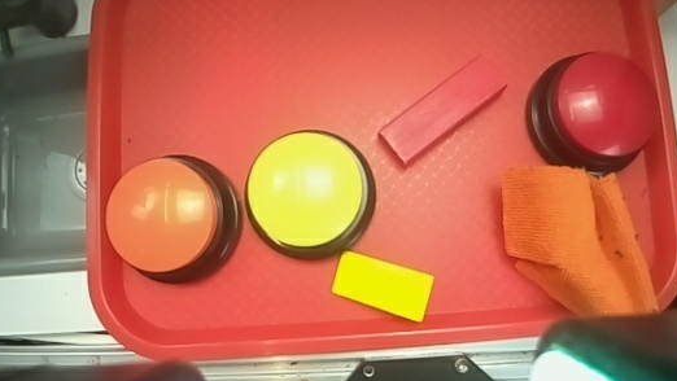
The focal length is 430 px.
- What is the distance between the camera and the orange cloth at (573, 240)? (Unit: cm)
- 25.4 centimetres
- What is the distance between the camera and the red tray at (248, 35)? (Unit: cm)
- 31.5 centimetres
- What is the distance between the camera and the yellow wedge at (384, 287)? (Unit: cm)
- 29.6 centimetres
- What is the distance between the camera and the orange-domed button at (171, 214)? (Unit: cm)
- 26.9 centimetres
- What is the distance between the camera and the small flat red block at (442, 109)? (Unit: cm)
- 29.6 centimetres
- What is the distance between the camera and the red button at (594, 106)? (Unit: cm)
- 26.9 centimetres
